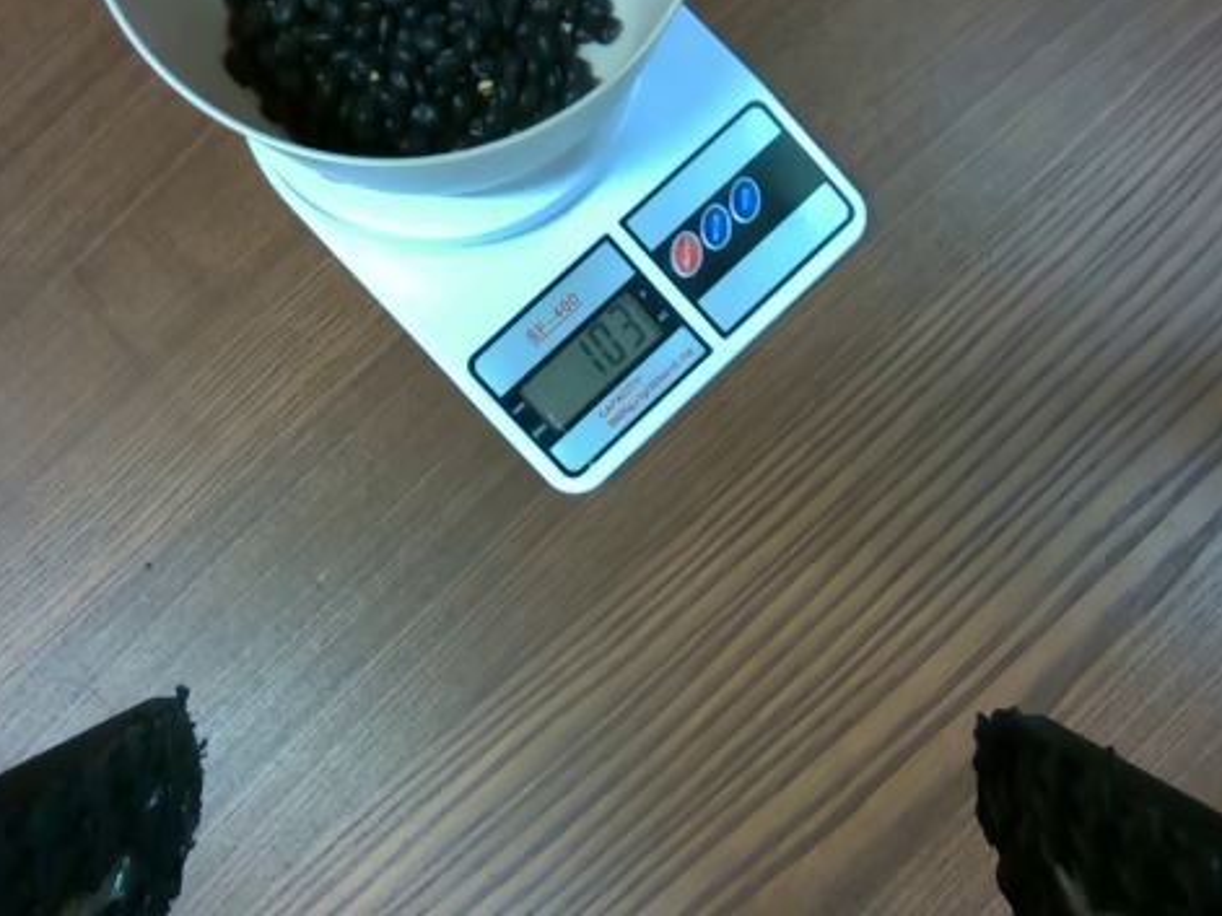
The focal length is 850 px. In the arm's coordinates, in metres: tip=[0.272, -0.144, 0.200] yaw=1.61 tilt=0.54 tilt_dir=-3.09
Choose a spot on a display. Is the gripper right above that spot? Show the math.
Display: at (621, 333)
Spot straight below the gripper: (613, 594)
Offset right in the picture ≈ 0.002 m
Offset up in the picture ≈ 0.092 m
Picture right, in the arm's axes = (cos(yaw), sin(yaw)) = (cos(1.61), sin(1.61)) = (-0.039, 0.999)
Picture up, in the arm's axes = (-sin(yaw), cos(yaw)) = (-0.999, -0.039)
Move = offset right · picture right + offset up · picture up = 0.002 · (-0.039, 0.999) + 0.092 · (-0.999, -0.039) = (-0.092, -0.002) m
Target = tip + move = (0.272, -0.144) + (-0.092, -0.002) = (0.180, -0.146) m
Distance to move = √((-0.092)² + (-0.002)²) = 0.092 m
Lined up (within 0.02 m)? 0.092 ≥ 0.02, so no
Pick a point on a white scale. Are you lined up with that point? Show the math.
White scale: at (587, 284)
Spot straight below the gripper: (613, 594)
Offset right in the picture ≈ -0.010 m
Offset up in the picture ≈ 0.108 m
Picture right, in the arm's axes = (cos(yaw), sin(yaw)) = (cos(1.61), sin(1.61)) = (-0.039, 0.999)
Picture up, in the arm's axes = (-sin(yaw), cos(yaw)) = (-0.999, -0.039)
Move = offset right · picture right + offset up · picture up = -0.010 · (-0.039, 0.999) + 0.108 · (-0.999, -0.039) = (-0.108, -0.014) m
Target = tip + move = (0.272, -0.144) + (-0.108, -0.014) = (0.164, -0.158) m
Distance to move = √((-0.108)² + (-0.014)²) = 0.109 m
Lined up (within 0.02 m)? 0.109 ≥ 0.02, so no
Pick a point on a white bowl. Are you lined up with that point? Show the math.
White bowl: at (188, 29)
Spot straight below the gripper: (613, 594)
Offset right in the picture ≈ -0.126 m
Offset up in the picture ≈ 0.169 m
Picture right, in the arm's axes = (cos(yaw), sin(yaw)) = (cos(1.61), sin(1.61)) = (-0.039, 0.999)
Picture up, in the arm's axes = (-sin(yaw), cos(yaw)) = (-0.999, -0.039)
Move = offset right · picture right + offset up · picture up = -0.126 · (-0.039, 0.999) + 0.169 · (-0.999, -0.039) = (-0.164, -0.132) m
Target = tip + move = (0.272, -0.144) + (-0.164, -0.132) = (0.108, -0.276) m
Distance to move = √((-0.164)² + (-0.132)²) = 0.211 m
Lined up (within 0.02 m)? 0.211 ≥ 0.02, so no
